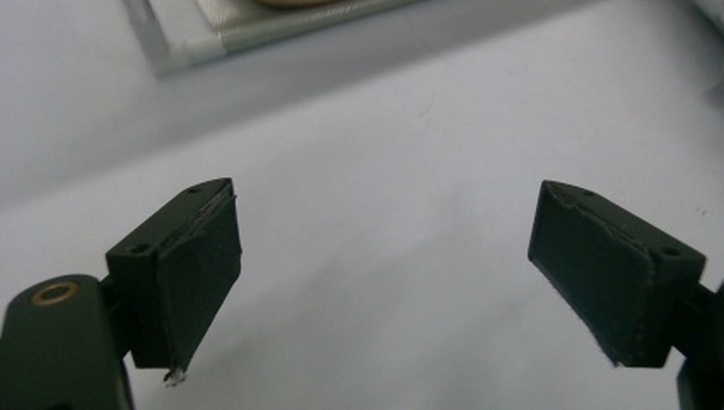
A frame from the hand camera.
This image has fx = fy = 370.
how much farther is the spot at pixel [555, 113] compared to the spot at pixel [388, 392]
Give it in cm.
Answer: 6.6 cm.
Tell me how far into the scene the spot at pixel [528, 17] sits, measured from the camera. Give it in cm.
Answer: 22.5 cm.
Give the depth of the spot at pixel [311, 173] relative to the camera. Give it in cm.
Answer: 15.9 cm.
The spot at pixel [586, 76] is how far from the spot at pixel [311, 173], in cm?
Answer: 16.3 cm.
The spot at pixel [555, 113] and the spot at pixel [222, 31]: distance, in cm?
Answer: 17.7 cm.
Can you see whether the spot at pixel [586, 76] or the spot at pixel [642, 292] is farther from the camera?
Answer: The spot at pixel [586, 76].
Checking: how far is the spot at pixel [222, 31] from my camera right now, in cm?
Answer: 19.2 cm.
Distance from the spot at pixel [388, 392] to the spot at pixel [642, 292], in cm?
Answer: 8.4 cm.
